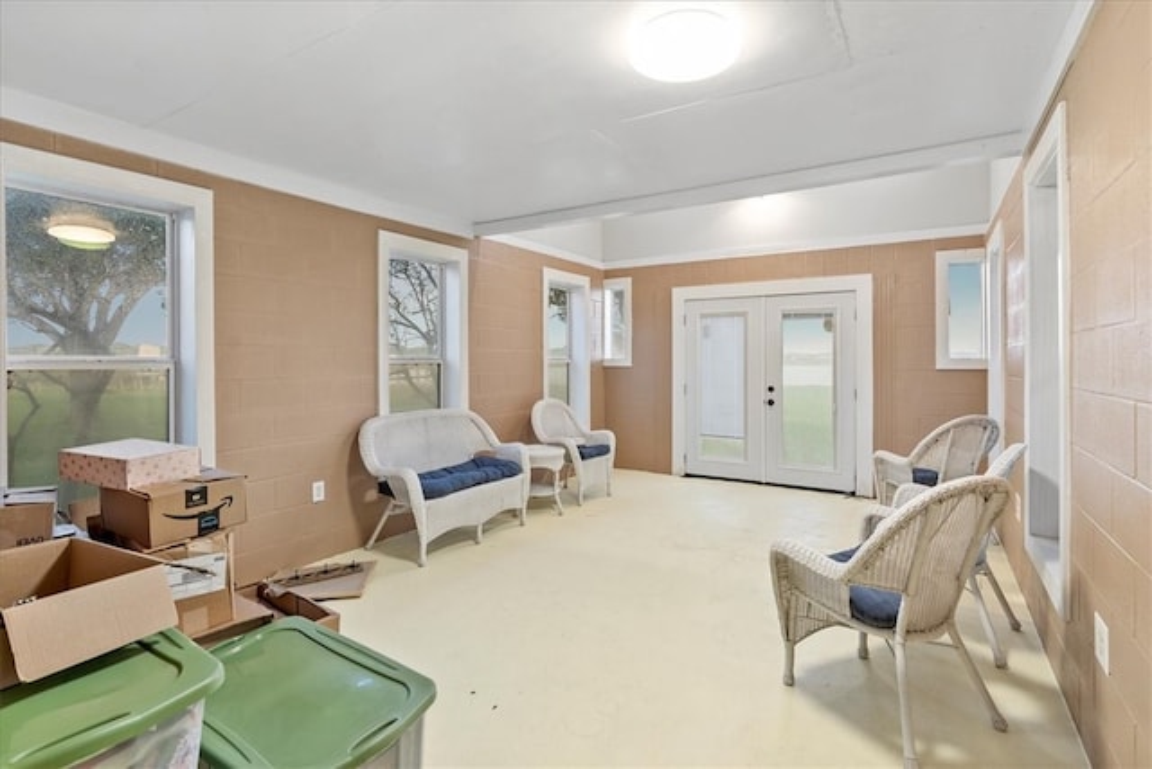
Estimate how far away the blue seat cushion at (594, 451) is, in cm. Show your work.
Endpoints: (578, 453), (610, 446)
Physical span ≈ 30.2 cm
Span in the image = √((610 − 578)² + (453 − 446)²) = 33 px
Focal length ≈ 570 px
Depth = focal length × physical span ÷ span in the image = 570 × 30.2 ÷ 33 = 521.6 cm
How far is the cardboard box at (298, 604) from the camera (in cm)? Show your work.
Endpoints: (255, 593), (340, 619)
Physical span ≈ 34.8 cm
Span in the image = √((340 − 255)² + (619 − 593)²) = 89 px
Depth = focal length × physical span ÷ span in the image = 570 × 34.8 ÷ 89 = 222.9 cm
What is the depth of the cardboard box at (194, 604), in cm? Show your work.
Endpoints: (186, 541), (216, 630)
Physical span ≈ 31.4 cm
Span in the image = √((216 − 186)² + (630 − 541)²) = 94 px
Depth = focal length × physical span ÷ span in the image = 570 × 31.4 ÷ 94 = 190.4 cm
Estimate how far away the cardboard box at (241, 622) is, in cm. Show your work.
Endpoints: (254, 596), (206, 647)
Physical span ≈ 24.2 cm
Span in the image = √((254 − 206)² + (647 − 596)²) = 70 px
Depth = focal length × physical span ÷ span in the image = 570 × 24.2 ÷ 70 = 197.1 cm
